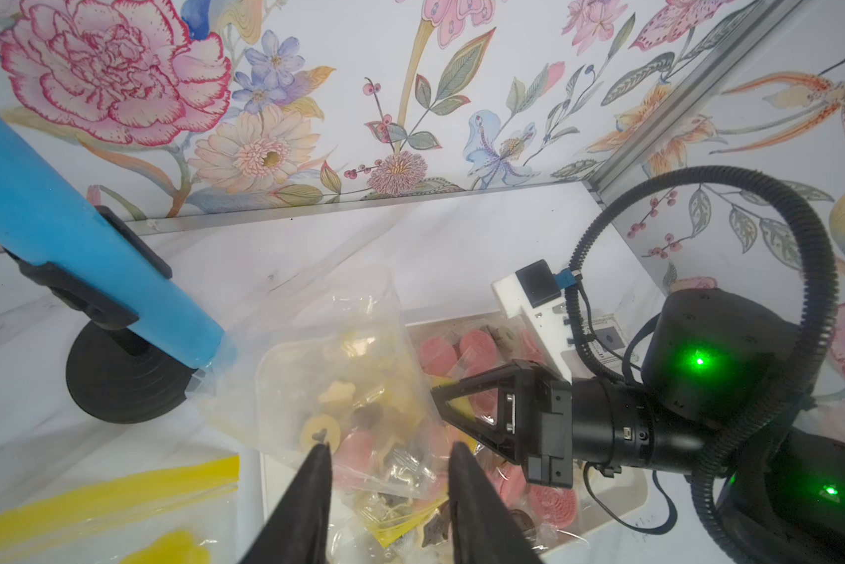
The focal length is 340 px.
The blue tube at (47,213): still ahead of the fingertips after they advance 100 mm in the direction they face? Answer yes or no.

No

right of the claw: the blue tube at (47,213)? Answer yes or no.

No

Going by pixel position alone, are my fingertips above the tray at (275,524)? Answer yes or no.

Yes

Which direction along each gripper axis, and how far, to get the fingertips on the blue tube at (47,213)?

142 mm to the left, 46 mm up, 71 mm forward

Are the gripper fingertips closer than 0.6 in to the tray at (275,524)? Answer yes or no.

No

